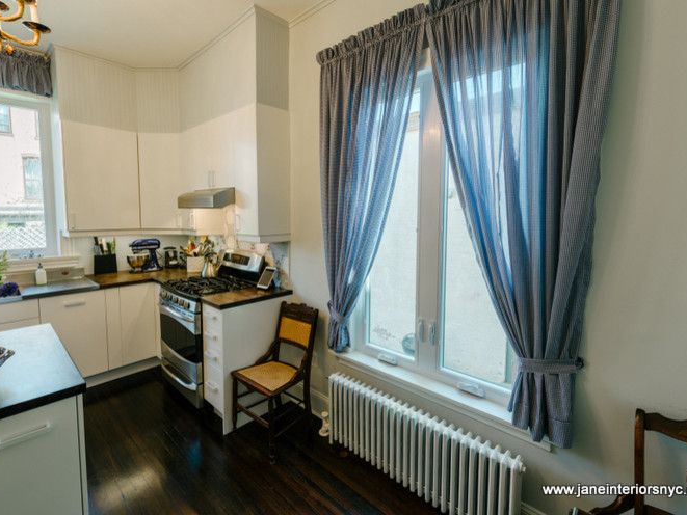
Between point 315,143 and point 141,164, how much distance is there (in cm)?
198

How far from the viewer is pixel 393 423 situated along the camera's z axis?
80.8 inches

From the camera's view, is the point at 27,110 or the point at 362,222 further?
the point at 27,110

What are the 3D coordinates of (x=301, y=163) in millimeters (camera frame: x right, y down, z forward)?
(-326, -719, 2707)

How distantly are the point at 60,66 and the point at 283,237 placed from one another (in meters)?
2.44

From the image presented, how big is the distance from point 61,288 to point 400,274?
2.76 metres

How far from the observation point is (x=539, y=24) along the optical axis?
1.52 meters

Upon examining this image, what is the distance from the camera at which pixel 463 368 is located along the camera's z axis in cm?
207

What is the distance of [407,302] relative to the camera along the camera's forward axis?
231 centimetres

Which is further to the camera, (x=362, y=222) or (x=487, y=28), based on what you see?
(x=362, y=222)

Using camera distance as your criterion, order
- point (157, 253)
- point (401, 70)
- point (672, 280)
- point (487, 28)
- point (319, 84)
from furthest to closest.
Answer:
1. point (157, 253)
2. point (319, 84)
3. point (401, 70)
4. point (487, 28)
5. point (672, 280)

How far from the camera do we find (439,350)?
212cm

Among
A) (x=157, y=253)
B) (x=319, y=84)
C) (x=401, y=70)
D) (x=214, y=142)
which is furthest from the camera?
(x=157, y=253)

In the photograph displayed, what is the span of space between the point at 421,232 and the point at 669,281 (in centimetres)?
108

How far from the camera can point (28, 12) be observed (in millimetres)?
2467

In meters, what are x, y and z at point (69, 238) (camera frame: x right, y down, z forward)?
(-2.62, -0.18, 3.22)

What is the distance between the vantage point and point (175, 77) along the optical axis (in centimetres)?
343

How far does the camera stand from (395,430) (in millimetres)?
2058

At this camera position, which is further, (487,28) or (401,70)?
(401,70)

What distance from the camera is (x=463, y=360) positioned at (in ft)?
6.77

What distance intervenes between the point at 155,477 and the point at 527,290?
2.32 meters

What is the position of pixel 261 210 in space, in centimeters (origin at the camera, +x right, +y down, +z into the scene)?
(-62, -35, 262)

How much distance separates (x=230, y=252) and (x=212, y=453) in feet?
5.39
